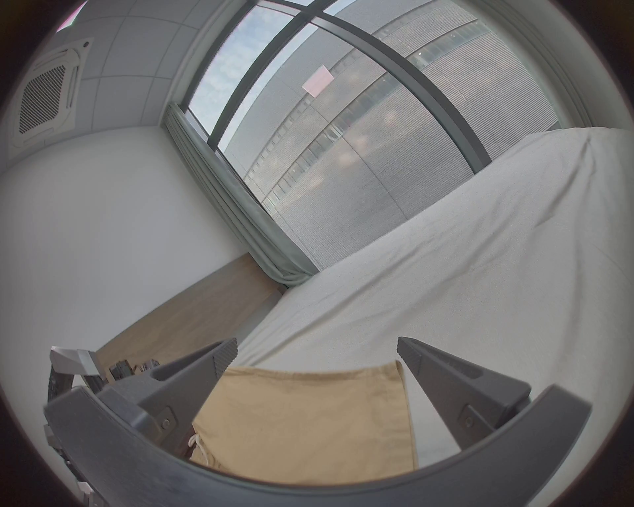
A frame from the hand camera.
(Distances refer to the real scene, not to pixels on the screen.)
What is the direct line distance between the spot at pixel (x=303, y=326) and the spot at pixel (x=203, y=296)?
Approximately 0.775 meters
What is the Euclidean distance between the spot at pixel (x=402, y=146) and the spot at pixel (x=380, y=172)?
Approximately 0.210 meters
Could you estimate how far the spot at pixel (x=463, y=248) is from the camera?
Approximately 0.317 meters
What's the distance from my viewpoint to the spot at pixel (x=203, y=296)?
Approximately 0.951 meters
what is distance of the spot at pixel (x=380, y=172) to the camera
Approximately 0.962 meters
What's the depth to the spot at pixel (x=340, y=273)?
Approximately 0.877 meters
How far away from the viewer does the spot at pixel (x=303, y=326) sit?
Approximately 0.575 meters
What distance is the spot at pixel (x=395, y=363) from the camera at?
Approximately 0.214 meters
